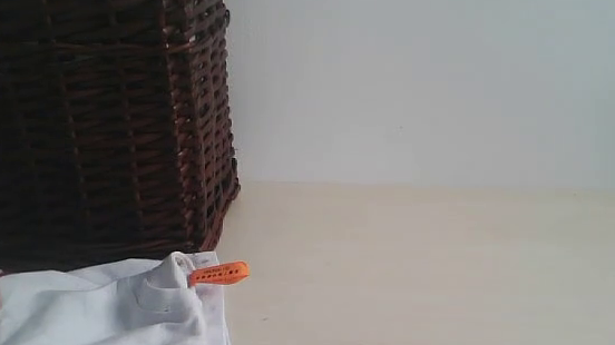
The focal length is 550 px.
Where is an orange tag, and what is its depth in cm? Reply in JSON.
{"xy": [220, 274], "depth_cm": 45.7}
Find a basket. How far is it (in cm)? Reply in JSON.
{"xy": [101, 116], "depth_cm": 43.7}
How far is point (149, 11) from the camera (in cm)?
40.2
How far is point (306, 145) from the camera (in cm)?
69.6
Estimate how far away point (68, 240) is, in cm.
49.3
